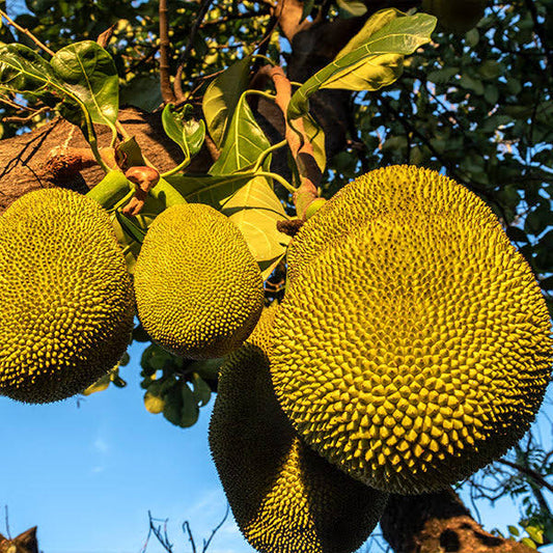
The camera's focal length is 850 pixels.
### For my depth test, please say which of the twig near column 296, row 143 and the large jackfruit near column 411, row 334 is the farther object.
The twig is farther.

### For my depth test, please say which of the small jackfruit near column 197, row 282 and the spot at pixel column 313, row 156 is the farther object.
The spot at pixel column 313, row 156 is farther.

### For my depth test, please say which of the jackfruit near column 280, row 467 and the spot at pixel column 462, row 366 is the farther object.
The jackfruit near column 280, row 467 is farther.

### What is the depth value of the large glossy leaf near column 368, row 56?
The depth is 936mm.

### Work out how far the spot at pixel column 32, row 260 is from the camera's viewpoint.
About 842mm.

